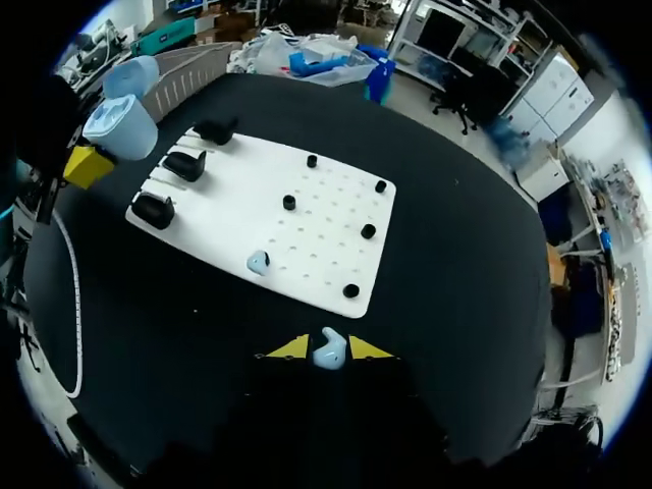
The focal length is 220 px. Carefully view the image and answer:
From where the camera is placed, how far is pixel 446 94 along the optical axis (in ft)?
5.536

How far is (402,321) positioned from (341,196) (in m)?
0.140

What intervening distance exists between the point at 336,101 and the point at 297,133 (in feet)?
0.396

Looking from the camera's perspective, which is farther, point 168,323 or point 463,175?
point 463,175

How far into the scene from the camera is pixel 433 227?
23.4 centimetres

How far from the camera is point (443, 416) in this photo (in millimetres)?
163

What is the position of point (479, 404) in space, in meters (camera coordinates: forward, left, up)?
(0.171, -0.186, -0.187)

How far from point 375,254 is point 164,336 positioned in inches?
8.74

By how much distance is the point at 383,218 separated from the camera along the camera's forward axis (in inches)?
8.52

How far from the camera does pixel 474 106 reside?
4.864 feet

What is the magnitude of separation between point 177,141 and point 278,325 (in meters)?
0.293

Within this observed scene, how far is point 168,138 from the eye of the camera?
0.222m

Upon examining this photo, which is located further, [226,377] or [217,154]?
[217,154]

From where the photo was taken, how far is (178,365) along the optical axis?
14.4cm

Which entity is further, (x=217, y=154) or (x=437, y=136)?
(x=437, y=136)

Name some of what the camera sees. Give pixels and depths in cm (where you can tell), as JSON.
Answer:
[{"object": "earbud case", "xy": [121, 128]}, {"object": "white pegboard", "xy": [245, 195], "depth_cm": 19.9}, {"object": "pegboard among small black pegs", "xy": [289, 202], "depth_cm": 19.5}, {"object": "pale blue earbud", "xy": [326, 354]}, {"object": "black desk", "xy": [204, 336], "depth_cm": 15.8}]

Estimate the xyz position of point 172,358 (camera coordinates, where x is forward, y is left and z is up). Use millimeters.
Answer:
(144, 148, -96)

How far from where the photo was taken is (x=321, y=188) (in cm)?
21.5
